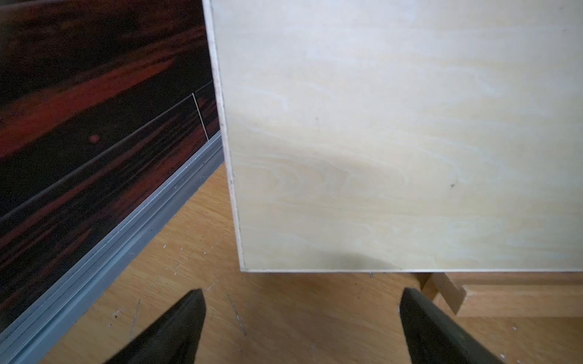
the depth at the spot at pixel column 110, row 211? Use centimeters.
roughly 24.3cm

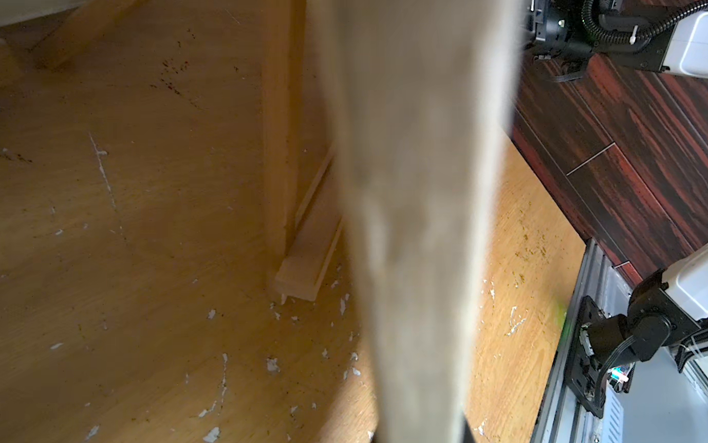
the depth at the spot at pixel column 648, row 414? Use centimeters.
roughly 46.6cm

